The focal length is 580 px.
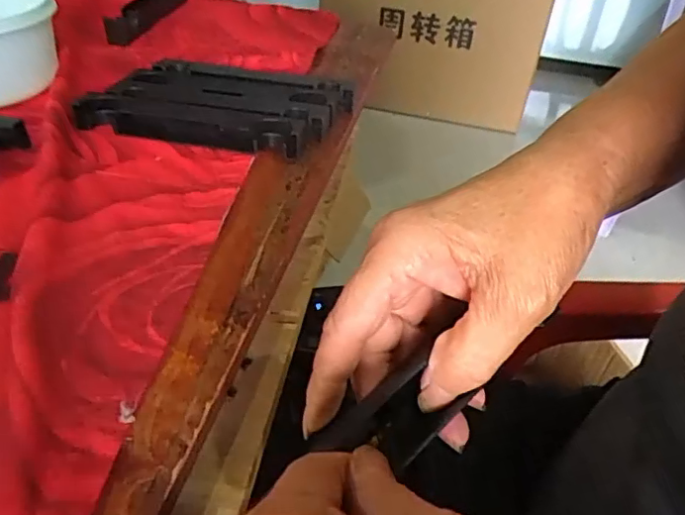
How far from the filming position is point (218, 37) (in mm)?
694

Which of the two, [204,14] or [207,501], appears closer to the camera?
[207,501]

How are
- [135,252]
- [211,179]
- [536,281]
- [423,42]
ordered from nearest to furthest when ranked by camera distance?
[536,281], [135,252], [211,179], [423,42]

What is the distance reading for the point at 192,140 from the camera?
48.7 centimetres

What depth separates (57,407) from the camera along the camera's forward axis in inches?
11.05

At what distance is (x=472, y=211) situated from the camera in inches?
8.46

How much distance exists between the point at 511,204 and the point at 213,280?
0.21 metres

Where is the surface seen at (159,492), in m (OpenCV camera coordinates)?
(-0.081, 0.104, 0.256)

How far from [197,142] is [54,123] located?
0.11m

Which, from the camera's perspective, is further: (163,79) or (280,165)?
(163,79)

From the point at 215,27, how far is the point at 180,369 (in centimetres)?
52.8

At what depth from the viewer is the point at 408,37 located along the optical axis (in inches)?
59.10

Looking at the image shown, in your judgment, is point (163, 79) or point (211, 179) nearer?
point (211, 179)

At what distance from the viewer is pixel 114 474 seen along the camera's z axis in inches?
10.25

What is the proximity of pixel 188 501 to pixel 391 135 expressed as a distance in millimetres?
1369

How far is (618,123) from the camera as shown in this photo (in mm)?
234

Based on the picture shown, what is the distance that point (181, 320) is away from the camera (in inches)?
13.14

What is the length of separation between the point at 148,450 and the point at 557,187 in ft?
0.70

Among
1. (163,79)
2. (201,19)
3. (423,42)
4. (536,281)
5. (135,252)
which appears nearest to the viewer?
(536,281)

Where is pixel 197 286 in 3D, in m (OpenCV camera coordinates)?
(-0.089, 0.018, 0.356)

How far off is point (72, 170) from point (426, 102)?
131.5 cm

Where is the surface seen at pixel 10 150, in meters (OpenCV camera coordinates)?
(-0.264, -0.085, 0.461)

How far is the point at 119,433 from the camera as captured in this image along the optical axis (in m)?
0.27
